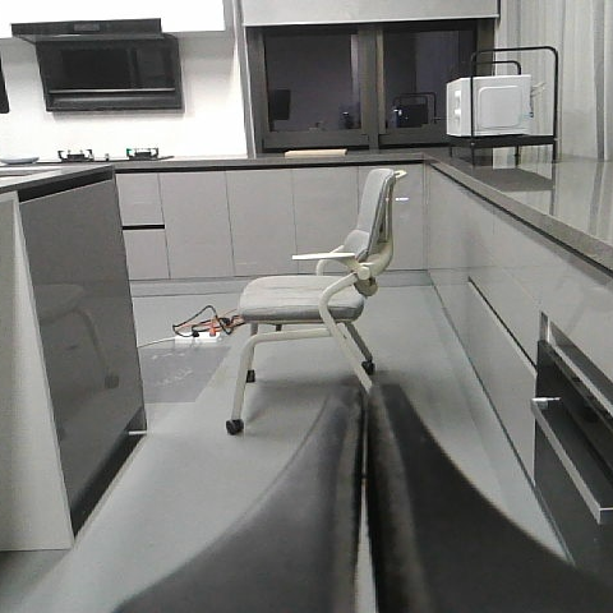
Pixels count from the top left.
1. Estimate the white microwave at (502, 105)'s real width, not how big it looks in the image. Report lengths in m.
0.24 m
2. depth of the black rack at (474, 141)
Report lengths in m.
2.68 m
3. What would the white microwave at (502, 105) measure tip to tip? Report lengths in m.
0.39 m
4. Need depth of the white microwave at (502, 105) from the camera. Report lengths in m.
2.74 m
